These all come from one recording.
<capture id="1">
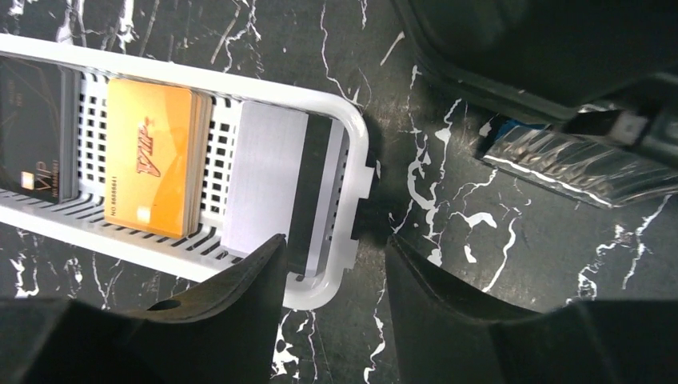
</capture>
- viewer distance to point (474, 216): 18.9 cm
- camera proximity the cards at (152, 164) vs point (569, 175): point (569, 175)
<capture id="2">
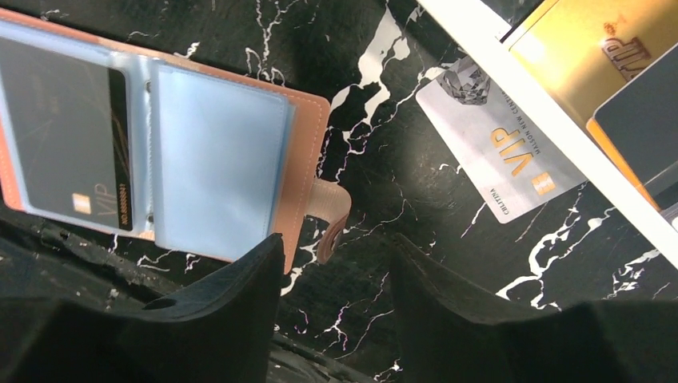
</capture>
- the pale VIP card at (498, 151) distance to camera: 16.3 cm
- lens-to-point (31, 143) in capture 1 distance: 22.0 cm
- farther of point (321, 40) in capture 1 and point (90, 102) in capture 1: point (90, 102) in capture 1
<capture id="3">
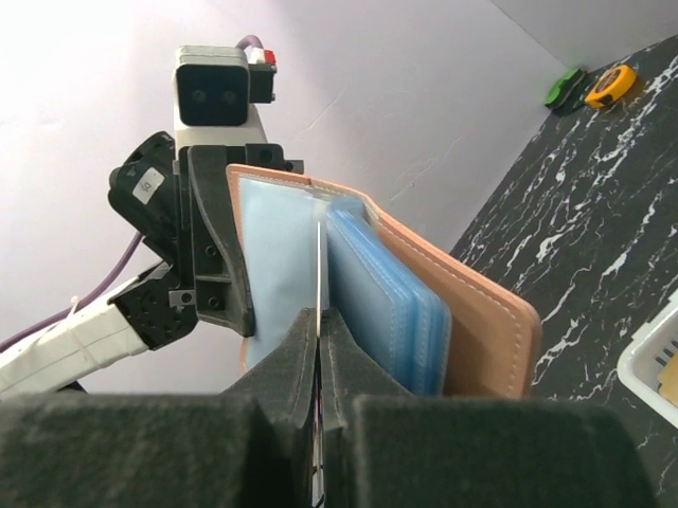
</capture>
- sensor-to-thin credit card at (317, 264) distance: 15.4 cm
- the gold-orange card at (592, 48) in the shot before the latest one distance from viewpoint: 12.0 cm
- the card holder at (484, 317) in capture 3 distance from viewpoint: 11.8 cm
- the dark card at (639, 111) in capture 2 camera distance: 11.5 cm
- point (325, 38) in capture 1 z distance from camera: 19.0 cm
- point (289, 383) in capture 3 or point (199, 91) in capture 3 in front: point (289, 383) in capture 3
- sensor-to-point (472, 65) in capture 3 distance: 80.5 cm
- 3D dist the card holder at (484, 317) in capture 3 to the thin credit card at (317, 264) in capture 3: 5.9 cm
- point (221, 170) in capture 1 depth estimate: 21.2 cm
